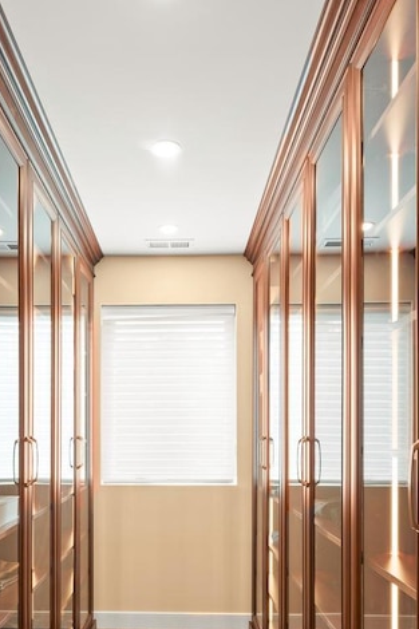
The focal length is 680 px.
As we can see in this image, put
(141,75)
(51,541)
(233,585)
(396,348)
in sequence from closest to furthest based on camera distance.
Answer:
(396,348)
(141,75)
(51,541)
(233,585)

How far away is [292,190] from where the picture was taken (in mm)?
3020

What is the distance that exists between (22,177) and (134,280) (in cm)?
216

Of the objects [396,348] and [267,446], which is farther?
[267,446]

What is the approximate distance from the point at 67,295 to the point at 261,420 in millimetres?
1380

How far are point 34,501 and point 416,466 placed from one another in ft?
5.44

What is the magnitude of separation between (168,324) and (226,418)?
0.76 m

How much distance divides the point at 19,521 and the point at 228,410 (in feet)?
8.00

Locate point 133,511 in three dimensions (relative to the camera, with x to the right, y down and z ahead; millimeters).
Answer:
(-518, 1339, 4463)

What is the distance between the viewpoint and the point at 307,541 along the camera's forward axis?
2.42 m

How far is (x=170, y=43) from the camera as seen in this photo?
231 cm

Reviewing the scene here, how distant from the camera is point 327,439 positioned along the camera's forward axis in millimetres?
2213

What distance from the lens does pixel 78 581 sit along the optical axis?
145 inches

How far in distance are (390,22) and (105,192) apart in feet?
6.77

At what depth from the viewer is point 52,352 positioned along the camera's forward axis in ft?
10.1

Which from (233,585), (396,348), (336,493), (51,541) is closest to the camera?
(396,348)

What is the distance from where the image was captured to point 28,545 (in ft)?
7.80

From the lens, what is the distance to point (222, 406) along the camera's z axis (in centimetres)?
463

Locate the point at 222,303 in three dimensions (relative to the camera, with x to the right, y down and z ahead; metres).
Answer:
(0.08, -0.06, 4.72)

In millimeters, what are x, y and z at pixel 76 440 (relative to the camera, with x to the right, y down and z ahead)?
(-757, 721, 3793)

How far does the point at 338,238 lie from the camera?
218cm

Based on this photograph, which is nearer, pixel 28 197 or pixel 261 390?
pixel 28 197

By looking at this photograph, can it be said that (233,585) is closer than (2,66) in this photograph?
No
